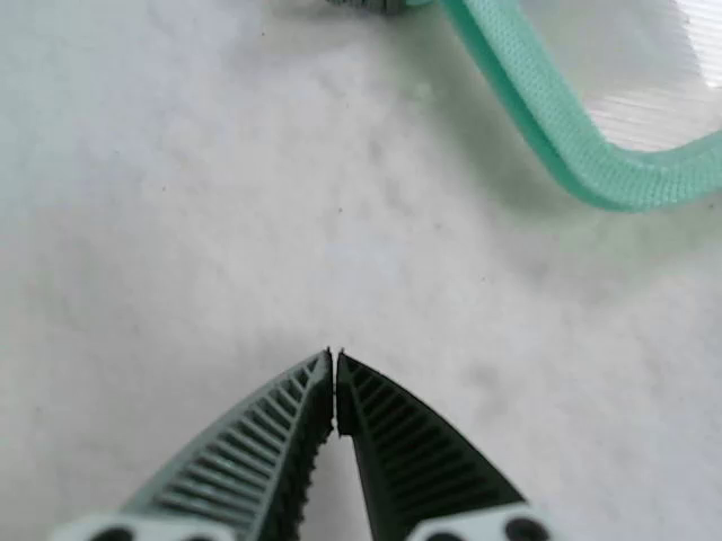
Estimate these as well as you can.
camera to the spot at pixel (564,269) distance pls
Give it in inches. A rough figure will do. Reply in plain English.
From the lens, the spot at pixel (564,269) is about 7 inches away.

Depth of the spot at pixel (314,343) from the viewer in inches? A rough figure will do. Reply in plain English.
The depth at the spot at pixel (314,343) is 7 inches.

Would you say the spot at pixel (653,479) lies more than 5.1 inches from where the camera is?
yes

The spot at pixel (521,221) — depth in inches? A rough figure will do. Reply in plain English.
Relative to the camera, the spot at pixel (521,221) sits at a depth of 7 inches.

How far does the camera sit from the spot at pixel (25,396) in inches? A rough figure will do. Reply in plain English.
The spot at pixel (25,396) sits 7 inches from the camera.

